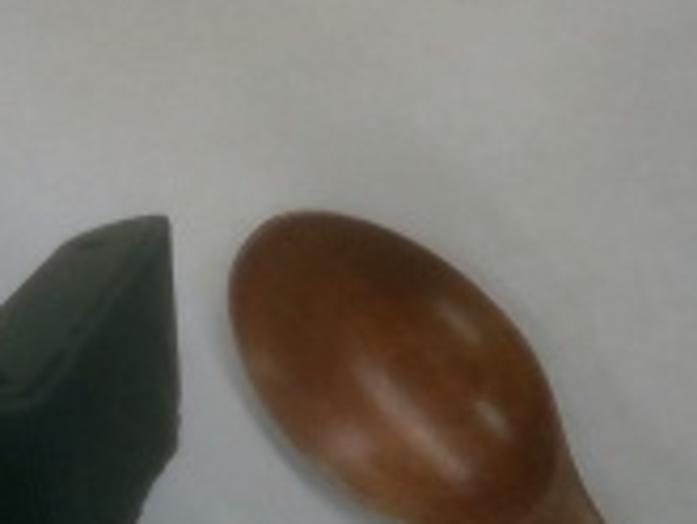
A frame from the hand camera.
Input: Okay, the wooden spoon at [416, 382] versus the point at [479, 44]: which one's closer to the camera?
Output: The wooden spoon at [416, 382]
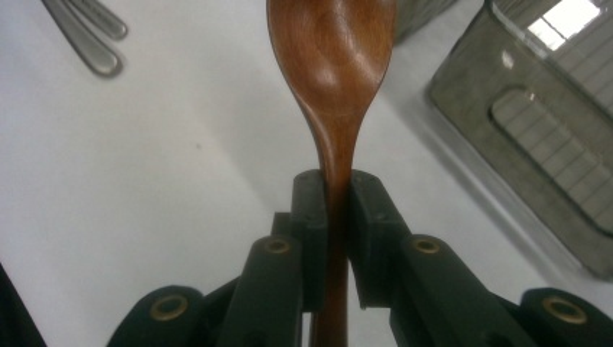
Input: Okay, the wooden spoon at [334, 64] versus the point at [399, 112]: which one's closer to the camera?
Output: The wooden spoon at [334, 64]
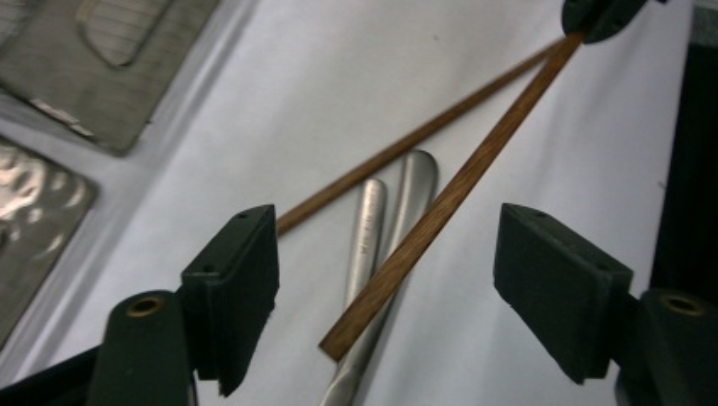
Input: Okay, the thin brown wooden chopstick at [441, 207] versus the point at [39, 296]: which one's closer to the camera?
Output: The thin brown wooden chopstick at [441, 207]
